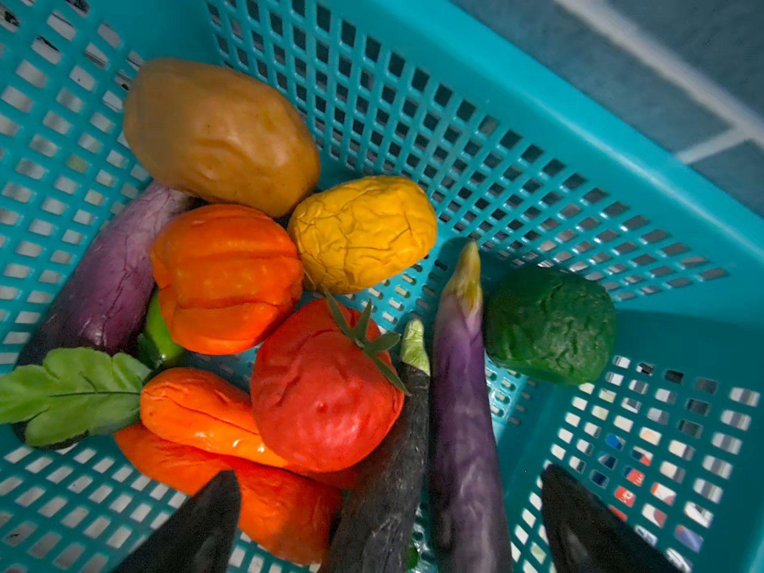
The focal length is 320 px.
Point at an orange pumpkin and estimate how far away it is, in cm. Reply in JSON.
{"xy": [226, 265], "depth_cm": 13.4}
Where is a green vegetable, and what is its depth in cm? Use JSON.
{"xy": [76, 395], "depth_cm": 15.2}
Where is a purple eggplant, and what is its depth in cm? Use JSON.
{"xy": [471, 542], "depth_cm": 16.7}
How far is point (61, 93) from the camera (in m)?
0.135
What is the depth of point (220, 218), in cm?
14.3
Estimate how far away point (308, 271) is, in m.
0.167
